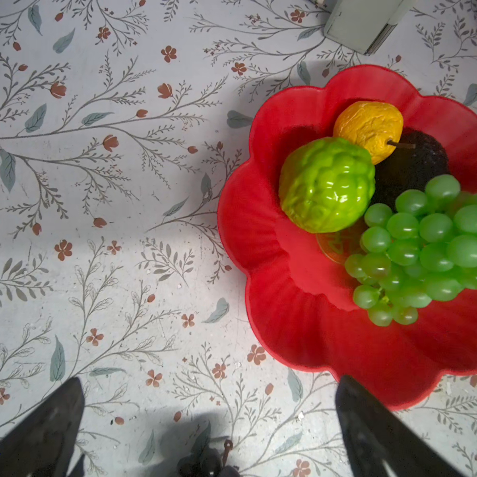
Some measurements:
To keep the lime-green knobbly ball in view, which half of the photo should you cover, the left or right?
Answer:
left
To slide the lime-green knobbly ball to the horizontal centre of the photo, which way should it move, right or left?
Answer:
left
